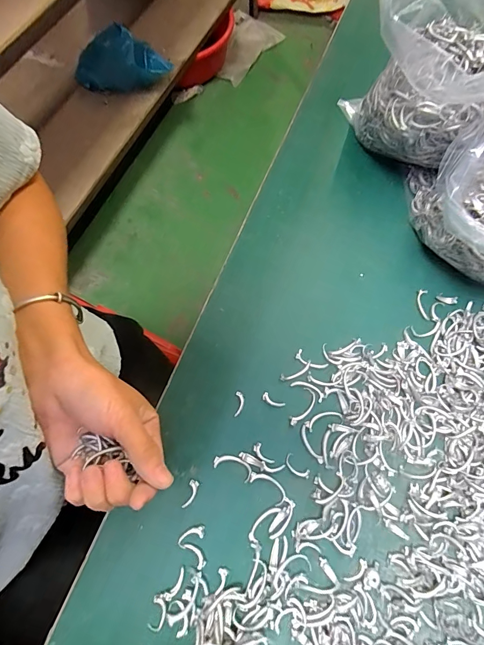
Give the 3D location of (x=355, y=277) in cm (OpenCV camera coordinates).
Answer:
(11.4, -4.8, 34.5)

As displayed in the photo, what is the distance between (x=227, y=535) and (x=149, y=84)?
1152 millimetres

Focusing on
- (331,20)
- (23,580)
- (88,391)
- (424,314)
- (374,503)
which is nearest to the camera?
(88,391)

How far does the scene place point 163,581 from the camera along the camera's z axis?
28.4 cm

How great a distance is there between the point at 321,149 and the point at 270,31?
1.333 m

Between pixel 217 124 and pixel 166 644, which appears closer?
pixel 166 644

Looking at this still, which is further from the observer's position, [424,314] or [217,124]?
[217,124]

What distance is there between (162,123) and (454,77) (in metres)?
1.223

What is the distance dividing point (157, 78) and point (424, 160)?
3.154 feet

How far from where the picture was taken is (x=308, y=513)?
29.2 centimetres

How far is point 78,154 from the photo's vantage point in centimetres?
112.3

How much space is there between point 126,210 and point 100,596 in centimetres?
111.3

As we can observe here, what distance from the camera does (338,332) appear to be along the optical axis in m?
0.327

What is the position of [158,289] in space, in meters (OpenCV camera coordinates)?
(-0.238, -0.109, 1.067)

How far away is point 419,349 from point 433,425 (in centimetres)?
6.4

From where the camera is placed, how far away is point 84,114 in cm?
107.8

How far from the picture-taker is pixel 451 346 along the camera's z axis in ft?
1.052

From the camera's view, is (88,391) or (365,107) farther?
(365,107)

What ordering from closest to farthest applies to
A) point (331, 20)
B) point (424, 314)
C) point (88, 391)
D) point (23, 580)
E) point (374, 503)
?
point (88, 391)
point (374, 503)
point (424, 314)
point (23, 580)
point (331, 20)

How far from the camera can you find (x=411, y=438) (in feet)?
0.994

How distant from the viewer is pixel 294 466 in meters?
0.302

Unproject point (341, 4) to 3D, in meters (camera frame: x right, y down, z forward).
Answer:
(0.386, -1.239, 1.226)

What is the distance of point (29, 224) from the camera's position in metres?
0.317
